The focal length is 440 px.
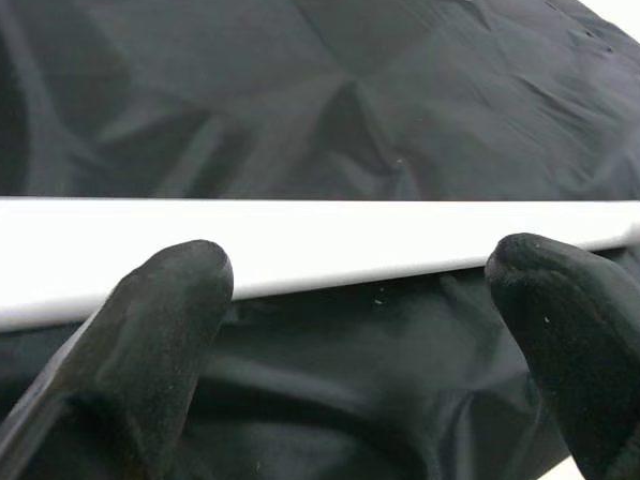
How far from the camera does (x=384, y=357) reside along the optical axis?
0.14 metres

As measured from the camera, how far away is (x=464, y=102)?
10.40 inches

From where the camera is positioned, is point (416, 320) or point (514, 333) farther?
point (416, 320)

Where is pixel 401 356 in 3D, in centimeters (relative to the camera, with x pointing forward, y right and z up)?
(13.9, 2.6, -3.7)

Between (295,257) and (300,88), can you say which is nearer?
(295,257)

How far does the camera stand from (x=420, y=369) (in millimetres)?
138

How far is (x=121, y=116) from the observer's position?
160mm

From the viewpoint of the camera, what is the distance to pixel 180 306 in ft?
0.24

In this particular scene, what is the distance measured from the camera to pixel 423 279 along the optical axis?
154 mm

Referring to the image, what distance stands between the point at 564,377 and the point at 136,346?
2.70 inches

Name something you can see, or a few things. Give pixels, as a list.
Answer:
- leg (298, 245)

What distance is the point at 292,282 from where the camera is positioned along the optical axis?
4.72 inches

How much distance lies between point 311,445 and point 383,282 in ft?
0.18

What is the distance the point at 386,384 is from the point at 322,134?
11.1cm

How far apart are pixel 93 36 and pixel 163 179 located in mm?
81

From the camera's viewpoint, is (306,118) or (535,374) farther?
(306,118)

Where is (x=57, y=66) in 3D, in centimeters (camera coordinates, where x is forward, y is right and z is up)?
(16.4, -10.0, 6.6)

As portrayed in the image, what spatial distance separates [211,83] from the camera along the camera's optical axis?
0.19 meters
